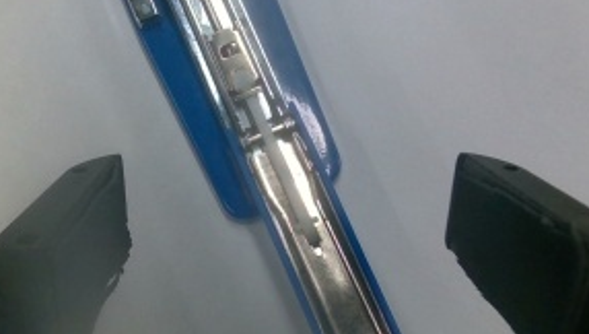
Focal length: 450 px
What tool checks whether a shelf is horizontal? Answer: A spirit level
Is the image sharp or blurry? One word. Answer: Blurry
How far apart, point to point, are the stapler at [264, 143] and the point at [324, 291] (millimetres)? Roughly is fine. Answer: 50
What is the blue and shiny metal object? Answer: It is an opened stapler.
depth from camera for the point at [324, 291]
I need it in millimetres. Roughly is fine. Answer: 141
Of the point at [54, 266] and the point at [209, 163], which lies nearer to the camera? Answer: point at [54, 266]
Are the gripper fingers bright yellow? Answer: No, they're dark grey or black.
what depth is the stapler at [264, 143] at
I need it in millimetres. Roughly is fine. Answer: 147
